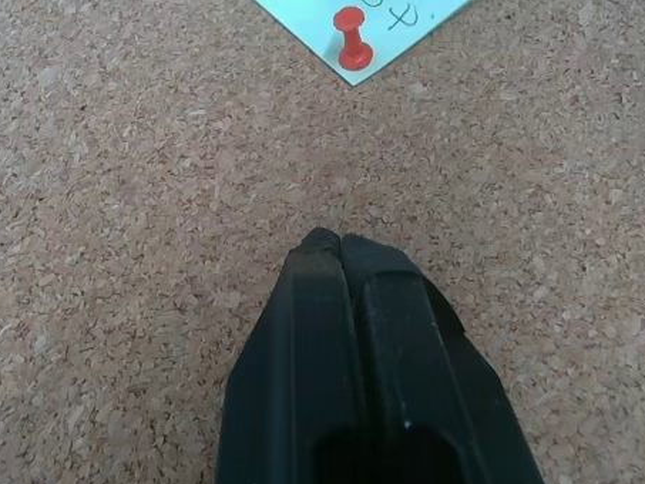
### Taking depth into account, what's the distance between the surface at column 207, row 459 and the red pushpin at column 350, row 36? In cm, please. Roughly is fine.
9

### Along the viewing direction, how far away is the red pushpin at column 350, row 36? In cm, please. Roughly is fine.
12

### Can you tell how far the surface at column 338, row 195 is from the camera? In cm, please. Roughly is fine.
11

### I'd like the distance from the camera to the surface at column 232, row 207. In cm, please. Roughly is fine.
11

### Tell me how far into the scene the surface at column 312, row 322 sits, measured from the camera. In cm, please. Roughly is fine.
7

